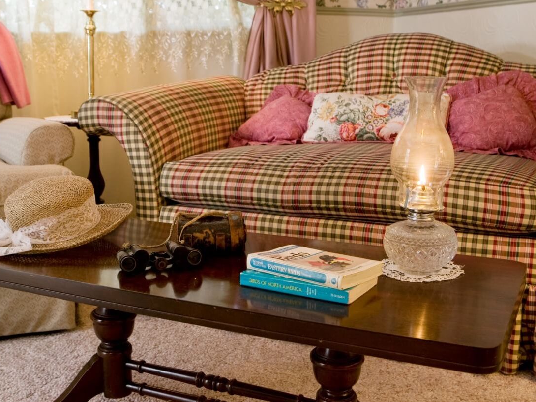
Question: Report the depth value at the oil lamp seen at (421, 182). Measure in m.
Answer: It's 2.088 metres away.

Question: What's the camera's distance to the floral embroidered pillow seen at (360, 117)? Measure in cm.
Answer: 328.4 centimetres or so.

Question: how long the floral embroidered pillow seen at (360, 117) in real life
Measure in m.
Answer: I'd put the floral embroidered pillow seen at (360, 117) at 0.451 metres.

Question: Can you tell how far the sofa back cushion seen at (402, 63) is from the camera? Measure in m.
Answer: Depth: 3.396 metres.

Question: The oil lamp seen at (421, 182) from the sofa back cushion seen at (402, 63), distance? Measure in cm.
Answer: approx 138.5 centimetres

